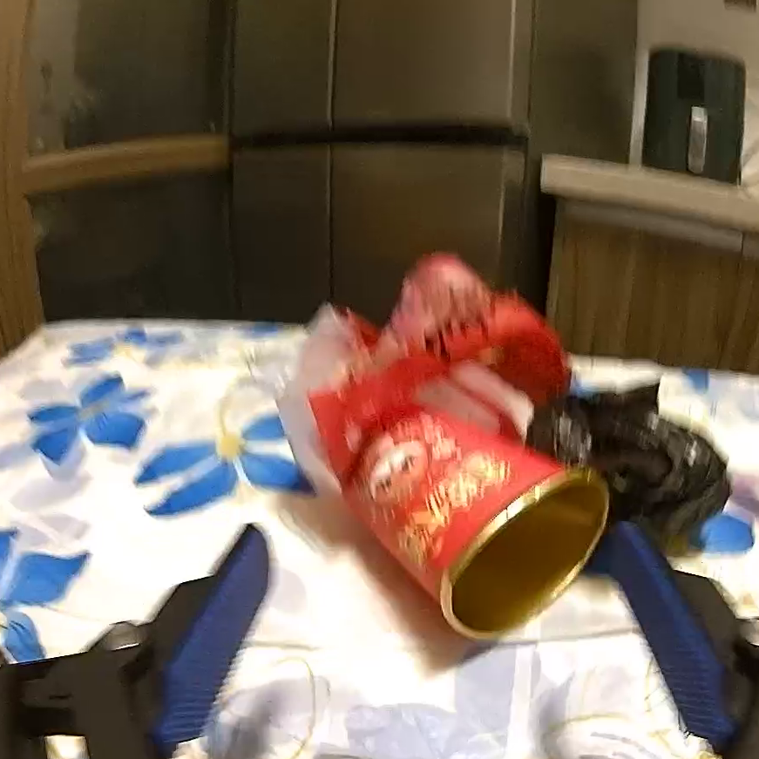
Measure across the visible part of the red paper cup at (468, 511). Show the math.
Real span ≈ 5.0 cm
Edges: (404, 567), (537, 453)
Span in the image = √((537 − 404)² + (567 − 453)²) = 175 px
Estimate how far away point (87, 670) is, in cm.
6.0
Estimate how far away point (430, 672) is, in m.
0.15
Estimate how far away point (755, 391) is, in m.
0.41
